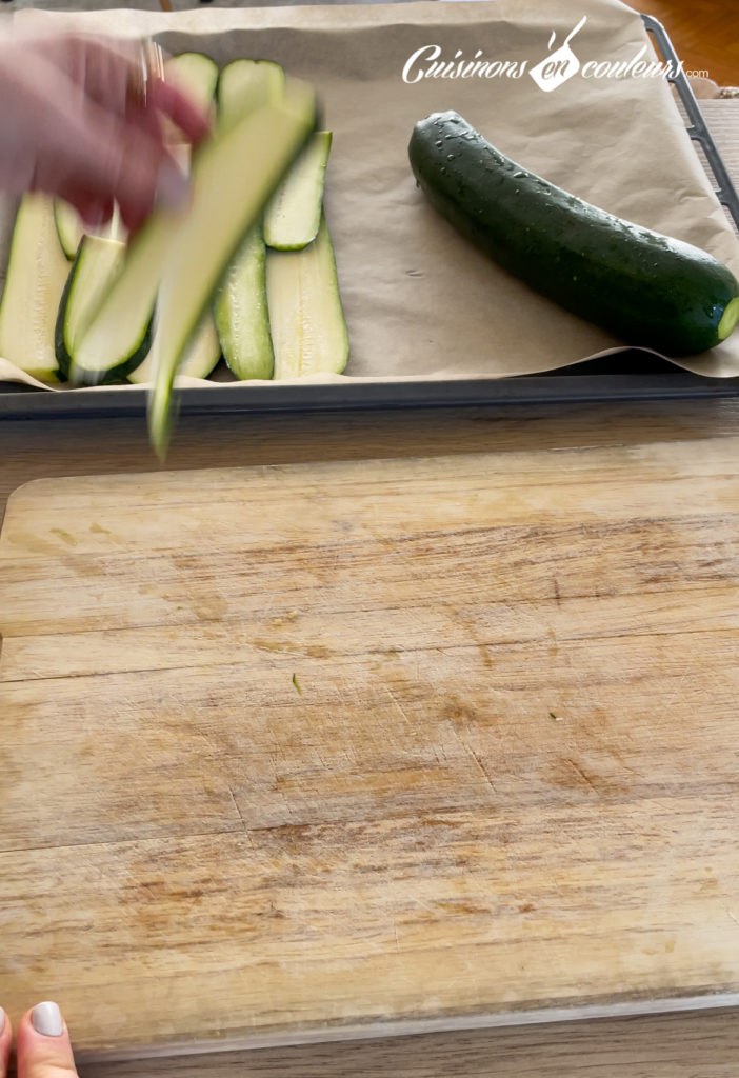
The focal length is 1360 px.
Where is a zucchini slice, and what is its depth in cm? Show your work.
Location: (220, 225)
Edges: (152, 442), (291, 80)
Size in the image = sqrt((291 - 152)**2 + (442 - 80)**2) = 388 px
Physical size ~ 17.0 cm
Distance from the camera = focal length * physical size / size in the image = 1360 * 17.0 / 388 = 59.6 cm
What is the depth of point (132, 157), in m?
0.540
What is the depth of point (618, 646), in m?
0.585
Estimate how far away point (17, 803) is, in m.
0.538
